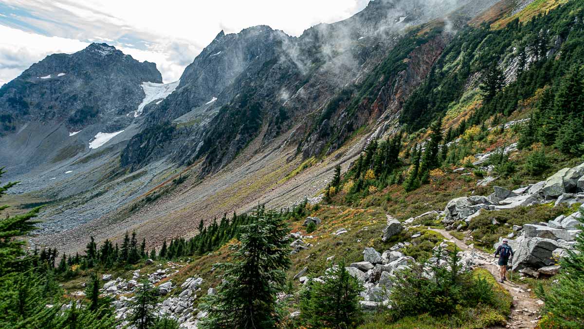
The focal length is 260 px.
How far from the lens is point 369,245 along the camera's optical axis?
61.4ft

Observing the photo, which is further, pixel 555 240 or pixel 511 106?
pixel 511 106

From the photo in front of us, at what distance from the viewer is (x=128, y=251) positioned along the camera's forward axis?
50.2m

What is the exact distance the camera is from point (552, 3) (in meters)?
78.0

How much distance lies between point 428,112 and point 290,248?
223 feet

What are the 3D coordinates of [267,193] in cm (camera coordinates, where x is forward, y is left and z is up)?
(6988, 648, -785)

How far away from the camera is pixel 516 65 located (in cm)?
5831

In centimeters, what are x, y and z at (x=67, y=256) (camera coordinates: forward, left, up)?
(7144, 6173, -2515)

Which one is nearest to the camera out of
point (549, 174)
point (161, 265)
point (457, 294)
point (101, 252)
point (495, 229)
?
point (457, 294)

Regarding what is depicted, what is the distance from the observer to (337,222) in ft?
101

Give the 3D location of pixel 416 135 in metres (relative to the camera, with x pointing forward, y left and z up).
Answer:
(58.50, -28.10, 6.57)

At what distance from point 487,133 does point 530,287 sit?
1321 inches

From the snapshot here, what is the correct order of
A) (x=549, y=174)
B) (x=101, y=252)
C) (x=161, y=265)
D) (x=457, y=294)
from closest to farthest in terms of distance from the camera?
1. (x=457, y=294)
2. (x=549, y=174)
3. (x=161, y=265)
4. (x=101, y=252)

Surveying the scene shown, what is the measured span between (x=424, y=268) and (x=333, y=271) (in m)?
4.68

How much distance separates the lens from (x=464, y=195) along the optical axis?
2300 centimetres

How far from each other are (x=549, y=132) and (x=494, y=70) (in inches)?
1494

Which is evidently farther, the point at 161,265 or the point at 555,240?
the point at 161,265

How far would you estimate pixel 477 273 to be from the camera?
11883mm

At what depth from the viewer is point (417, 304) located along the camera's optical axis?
384 inches

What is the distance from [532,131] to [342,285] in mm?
30087

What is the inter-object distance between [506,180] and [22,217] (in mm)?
29567

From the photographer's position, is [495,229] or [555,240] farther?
[495,229]

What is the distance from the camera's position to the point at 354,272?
14.5m
